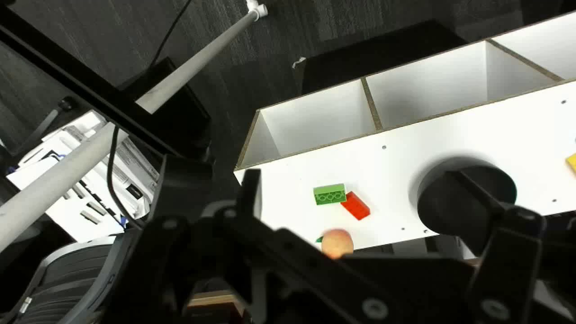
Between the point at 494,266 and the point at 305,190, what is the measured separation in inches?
24.57

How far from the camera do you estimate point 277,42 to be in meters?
1.37

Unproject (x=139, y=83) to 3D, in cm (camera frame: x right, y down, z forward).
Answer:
(-57.5, -30.7, 126.6)

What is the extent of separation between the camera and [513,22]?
1.25 m

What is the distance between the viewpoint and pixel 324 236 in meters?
0.77

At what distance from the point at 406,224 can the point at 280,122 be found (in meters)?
0.45

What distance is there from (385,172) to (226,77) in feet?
3.31

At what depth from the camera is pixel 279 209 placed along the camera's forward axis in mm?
742

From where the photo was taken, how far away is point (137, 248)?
9.5 centimetres

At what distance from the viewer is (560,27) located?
762mm

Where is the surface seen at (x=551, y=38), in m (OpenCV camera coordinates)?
(0.617, -0.293, 0.776)

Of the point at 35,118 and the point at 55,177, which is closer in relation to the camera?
the point at 55,177

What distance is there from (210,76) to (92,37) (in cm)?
50.7

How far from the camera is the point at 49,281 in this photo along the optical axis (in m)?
1.02

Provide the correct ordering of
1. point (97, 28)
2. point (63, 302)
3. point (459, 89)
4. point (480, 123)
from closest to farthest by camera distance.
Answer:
point (480, 123), point (459, 89), point (63, 302), point (97, 28)

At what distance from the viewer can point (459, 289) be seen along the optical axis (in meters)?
0.08

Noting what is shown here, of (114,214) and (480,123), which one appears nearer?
(480,123)

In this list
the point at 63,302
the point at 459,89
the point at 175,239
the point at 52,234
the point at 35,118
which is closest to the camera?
the point at 175,239

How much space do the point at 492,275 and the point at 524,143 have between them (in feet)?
2.13

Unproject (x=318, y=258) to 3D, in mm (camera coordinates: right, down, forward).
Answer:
(8, 25, 85)

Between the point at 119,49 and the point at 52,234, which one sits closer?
the point at 119,49

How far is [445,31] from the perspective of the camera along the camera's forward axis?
1109 mm

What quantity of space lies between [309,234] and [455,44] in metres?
0.72
